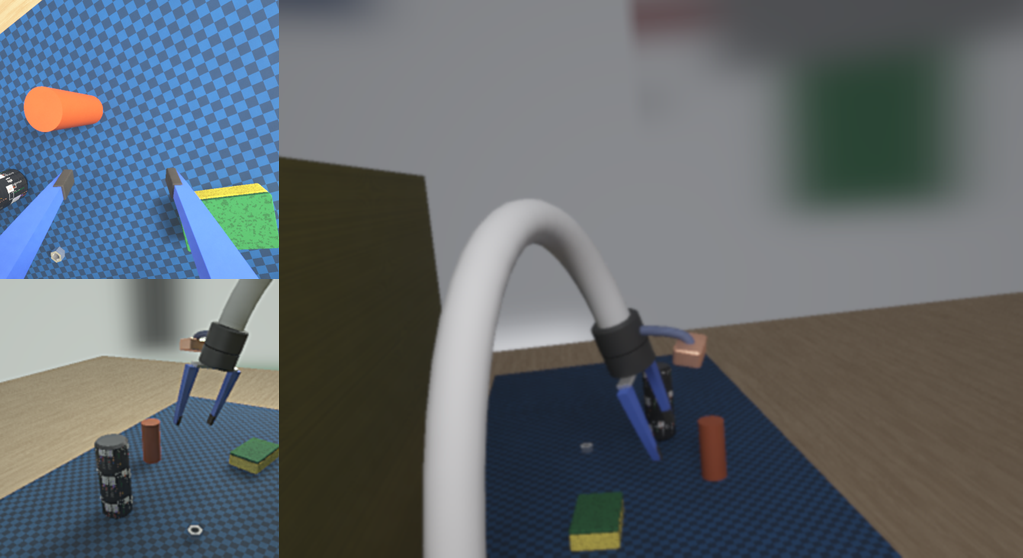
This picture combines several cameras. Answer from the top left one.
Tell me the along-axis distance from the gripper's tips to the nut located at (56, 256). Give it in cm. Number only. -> 6.8
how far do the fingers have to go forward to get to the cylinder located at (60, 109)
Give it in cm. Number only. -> 2.1
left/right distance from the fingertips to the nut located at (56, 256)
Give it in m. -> left: 0.117
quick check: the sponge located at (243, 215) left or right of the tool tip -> right
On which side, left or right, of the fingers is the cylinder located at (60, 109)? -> left
